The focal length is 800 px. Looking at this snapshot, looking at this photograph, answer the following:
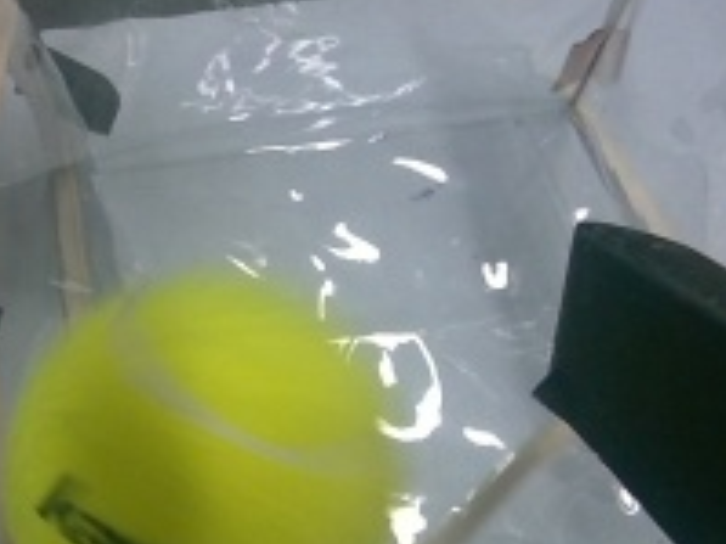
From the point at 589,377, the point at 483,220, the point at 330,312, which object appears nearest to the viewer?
the point at 589,377

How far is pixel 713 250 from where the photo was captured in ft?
1.19

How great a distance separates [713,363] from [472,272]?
10.25 inches

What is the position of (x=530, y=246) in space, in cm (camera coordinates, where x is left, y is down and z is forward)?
(-6.9, -1.1, 35.7)

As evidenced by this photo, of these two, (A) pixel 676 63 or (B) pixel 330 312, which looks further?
(A) pixel 676 63

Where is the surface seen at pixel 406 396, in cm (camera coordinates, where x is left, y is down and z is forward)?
(-1.5, 4.8, 31.3)

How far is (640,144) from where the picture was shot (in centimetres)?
38.5

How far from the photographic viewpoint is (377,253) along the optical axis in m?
0.34

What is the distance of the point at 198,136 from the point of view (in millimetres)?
367

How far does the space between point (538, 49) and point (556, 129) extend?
0.06m

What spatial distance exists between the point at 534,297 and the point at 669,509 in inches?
10.03

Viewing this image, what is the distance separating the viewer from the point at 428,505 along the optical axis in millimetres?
292

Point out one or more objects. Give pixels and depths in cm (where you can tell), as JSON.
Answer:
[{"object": "tennis ball", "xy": [202, 469]}, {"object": "bag", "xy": [384, 195], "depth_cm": 36.2}]

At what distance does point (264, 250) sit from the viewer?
1.113 ft

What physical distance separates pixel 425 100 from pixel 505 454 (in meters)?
0.18

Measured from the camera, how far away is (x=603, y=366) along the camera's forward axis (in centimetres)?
10.2

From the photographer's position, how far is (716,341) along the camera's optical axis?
0.281 ft

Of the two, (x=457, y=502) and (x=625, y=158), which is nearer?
(x=457, y=502)
